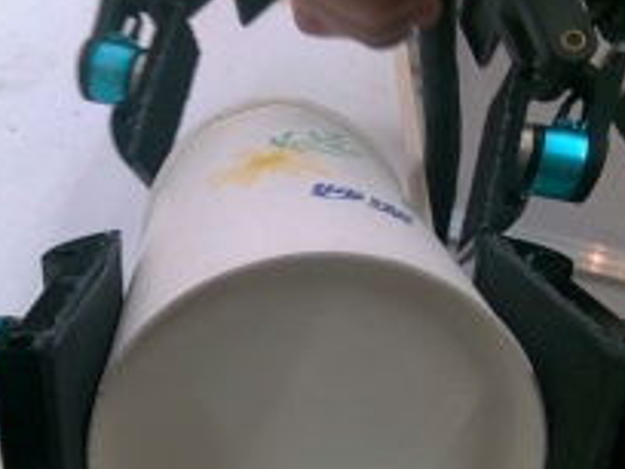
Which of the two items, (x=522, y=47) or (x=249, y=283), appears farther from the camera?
(x=522, y=47)

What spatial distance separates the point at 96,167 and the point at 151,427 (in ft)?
0.81

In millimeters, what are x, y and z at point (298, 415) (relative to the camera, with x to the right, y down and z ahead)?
(-2, 22, 80)

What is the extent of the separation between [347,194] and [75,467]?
50 millimetres

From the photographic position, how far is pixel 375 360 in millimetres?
79

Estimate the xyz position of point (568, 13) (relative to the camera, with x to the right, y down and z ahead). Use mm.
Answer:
(54, -47, 151)

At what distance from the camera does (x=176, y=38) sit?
0.518 feet

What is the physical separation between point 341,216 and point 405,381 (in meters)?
0.02

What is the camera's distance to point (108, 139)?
32.0 centimetres

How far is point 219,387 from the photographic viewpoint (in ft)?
0.26

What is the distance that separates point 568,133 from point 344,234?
0.09m

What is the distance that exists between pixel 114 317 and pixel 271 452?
0.03 m

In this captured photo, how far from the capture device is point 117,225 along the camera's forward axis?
0.28 metres

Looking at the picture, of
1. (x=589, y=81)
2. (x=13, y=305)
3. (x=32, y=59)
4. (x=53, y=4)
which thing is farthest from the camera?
(x=53, y=4)

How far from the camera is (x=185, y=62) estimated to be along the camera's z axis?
6.39 inches

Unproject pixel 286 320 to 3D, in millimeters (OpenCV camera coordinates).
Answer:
(-3, 10, 77)

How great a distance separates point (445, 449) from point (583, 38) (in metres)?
0.10

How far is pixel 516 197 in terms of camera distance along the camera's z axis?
5.93 inches

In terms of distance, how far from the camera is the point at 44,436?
7.2 centimetres

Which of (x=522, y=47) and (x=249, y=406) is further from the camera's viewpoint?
(x=522, y=47)

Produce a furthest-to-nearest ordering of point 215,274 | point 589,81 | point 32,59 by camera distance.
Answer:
point 32,59, point 589,81, point 215,274

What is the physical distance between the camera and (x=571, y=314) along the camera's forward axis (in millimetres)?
86

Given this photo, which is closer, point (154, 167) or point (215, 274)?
point (215, 274)
